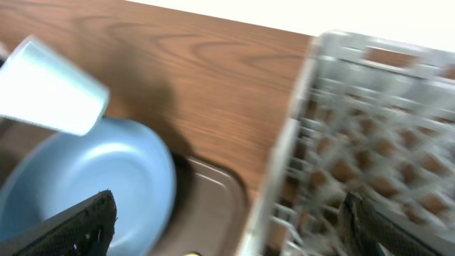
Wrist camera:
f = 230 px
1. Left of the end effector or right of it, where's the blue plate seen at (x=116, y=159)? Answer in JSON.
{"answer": "left"}
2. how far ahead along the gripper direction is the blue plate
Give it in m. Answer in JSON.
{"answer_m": 0.206}
